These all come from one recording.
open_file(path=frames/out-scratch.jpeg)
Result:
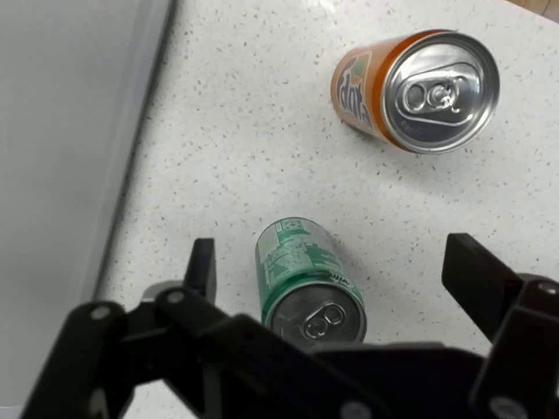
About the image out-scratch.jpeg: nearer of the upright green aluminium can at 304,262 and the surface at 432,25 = The upright green aluminium can at 304,262.
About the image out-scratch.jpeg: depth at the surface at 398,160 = 0.31 metres.
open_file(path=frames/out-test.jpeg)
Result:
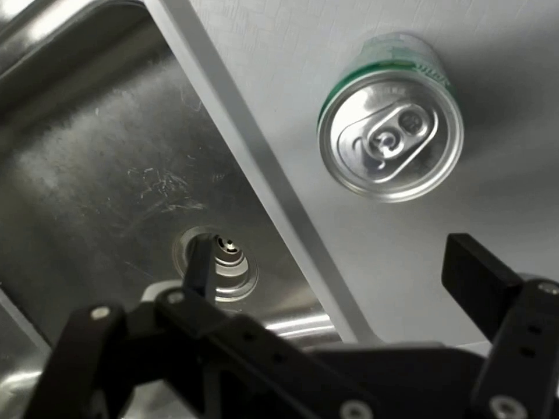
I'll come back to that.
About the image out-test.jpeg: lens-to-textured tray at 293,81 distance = 0.27 metres.
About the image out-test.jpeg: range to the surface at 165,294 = 0.11 metres.
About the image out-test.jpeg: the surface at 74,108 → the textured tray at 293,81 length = 0.33 metres.
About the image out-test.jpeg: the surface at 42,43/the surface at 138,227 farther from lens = The surface at 138,227.
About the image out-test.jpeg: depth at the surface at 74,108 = 0.48 metres.
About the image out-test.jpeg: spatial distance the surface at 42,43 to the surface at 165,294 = 0.29 metres.
